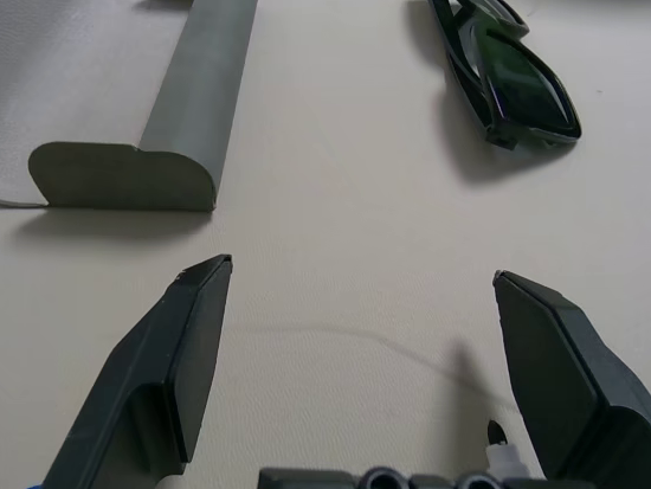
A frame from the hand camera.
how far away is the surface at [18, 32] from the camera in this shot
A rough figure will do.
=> 7 inches
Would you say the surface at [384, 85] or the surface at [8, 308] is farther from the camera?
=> the surface at [384, 85]
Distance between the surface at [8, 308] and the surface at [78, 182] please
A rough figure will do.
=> 2 inches
